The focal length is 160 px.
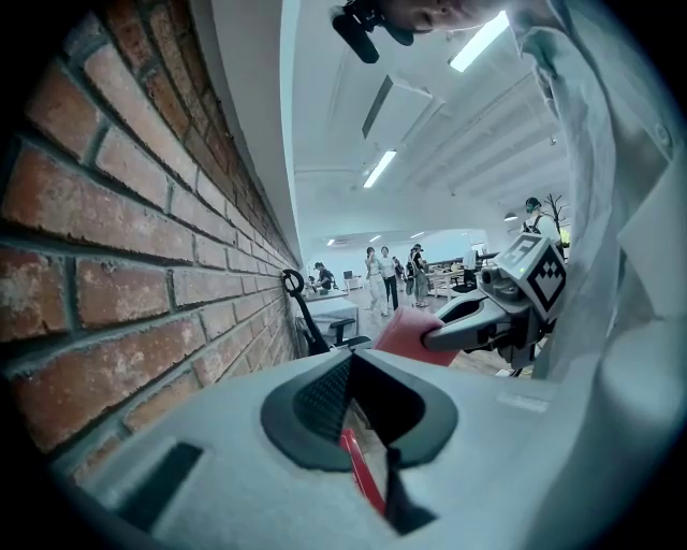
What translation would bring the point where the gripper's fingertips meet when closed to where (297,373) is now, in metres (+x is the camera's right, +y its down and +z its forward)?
(-0.034, -0.001, -0.033)

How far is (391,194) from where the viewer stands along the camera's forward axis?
4278 millimetres

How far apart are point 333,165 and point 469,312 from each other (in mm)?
3714

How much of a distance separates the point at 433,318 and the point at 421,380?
141mm

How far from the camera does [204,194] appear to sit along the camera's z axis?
22.7 cm

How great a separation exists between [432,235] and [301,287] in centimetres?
549.0

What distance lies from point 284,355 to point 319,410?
0.793 meters

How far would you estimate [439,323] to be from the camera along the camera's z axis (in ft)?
0.601

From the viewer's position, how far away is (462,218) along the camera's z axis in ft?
14.620

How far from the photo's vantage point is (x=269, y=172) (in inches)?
18.25

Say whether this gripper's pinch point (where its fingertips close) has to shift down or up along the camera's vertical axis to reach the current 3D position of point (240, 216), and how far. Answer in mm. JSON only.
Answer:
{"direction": "up", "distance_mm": 233}

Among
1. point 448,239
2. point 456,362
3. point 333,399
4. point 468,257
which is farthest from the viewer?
point 448,239

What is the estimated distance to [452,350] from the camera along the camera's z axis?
0.543ft

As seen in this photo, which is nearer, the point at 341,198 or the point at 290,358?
the point at 290,358

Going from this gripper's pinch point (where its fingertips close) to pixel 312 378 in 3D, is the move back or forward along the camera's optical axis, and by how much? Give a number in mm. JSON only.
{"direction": "back", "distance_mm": 37}

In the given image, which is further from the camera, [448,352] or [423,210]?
[423,210]

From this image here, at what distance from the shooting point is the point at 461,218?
4461 millimetres

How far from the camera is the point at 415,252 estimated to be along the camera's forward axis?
4.119 metres

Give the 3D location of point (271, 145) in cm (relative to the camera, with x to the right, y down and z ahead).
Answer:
(-20.2, -35.3, 34.6)

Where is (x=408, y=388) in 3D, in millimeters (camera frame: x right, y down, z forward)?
(29, 52, 63)

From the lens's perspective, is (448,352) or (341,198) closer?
(448,352)

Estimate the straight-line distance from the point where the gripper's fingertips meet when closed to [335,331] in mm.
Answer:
1506

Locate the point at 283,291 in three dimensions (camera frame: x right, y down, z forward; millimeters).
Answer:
(-430, 113, 1084)

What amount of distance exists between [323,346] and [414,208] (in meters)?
4.761

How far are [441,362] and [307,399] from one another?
0.629ft

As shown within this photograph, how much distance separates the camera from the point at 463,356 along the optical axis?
5.302ft

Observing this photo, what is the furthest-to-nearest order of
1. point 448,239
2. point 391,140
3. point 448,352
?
point 448,239 > point 391,140 > point 448,352
